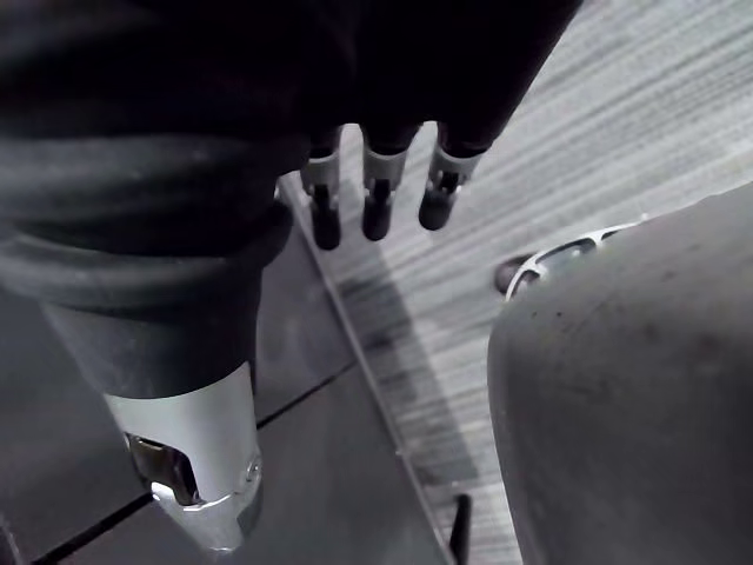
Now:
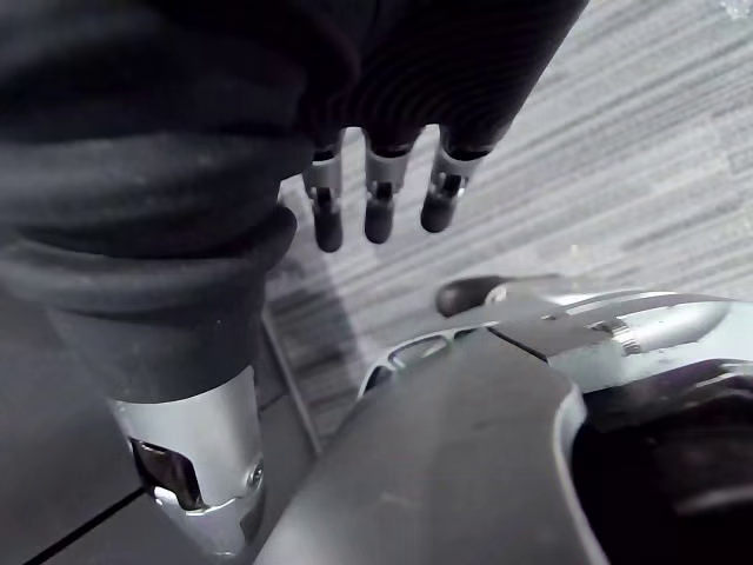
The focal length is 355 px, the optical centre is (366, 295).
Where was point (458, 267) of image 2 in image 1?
[517, 244]
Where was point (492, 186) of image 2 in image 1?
[552, 158]
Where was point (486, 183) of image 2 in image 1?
[546, 154]
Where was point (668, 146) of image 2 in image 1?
[743, 105]
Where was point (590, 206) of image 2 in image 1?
[660, 172]
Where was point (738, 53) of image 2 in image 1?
out of view
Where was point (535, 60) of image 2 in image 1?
on the gripper
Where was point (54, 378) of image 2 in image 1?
hidden
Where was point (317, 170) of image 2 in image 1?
on the gripper
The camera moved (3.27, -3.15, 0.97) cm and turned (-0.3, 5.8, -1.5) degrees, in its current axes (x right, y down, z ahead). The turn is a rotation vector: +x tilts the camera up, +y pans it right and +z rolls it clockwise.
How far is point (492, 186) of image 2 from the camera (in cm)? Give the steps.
Match in image 1: (552, 158)
Lens distortion: small
Without the rotation = (552, 158) rotated by (0.3, -5.8, 1.5) degrees = (512, 166)
Shift in x = 512 − 492 = 20 px
Pixels from centre = 512 − 366 = 146 px
Depth = (focal length × move right − pixels from centre × move ahead) / shift = (355 × 3.27 − 146 × 0.97) / 20 = (1160.85 − 141.62) / 20 = 1019.23 / 20 = 51.0 cm
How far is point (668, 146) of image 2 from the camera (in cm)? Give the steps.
Match in image 1: (743, 105)
Lens distortion: too large to triangulate
Estimated depth ≈ 44.4 cm
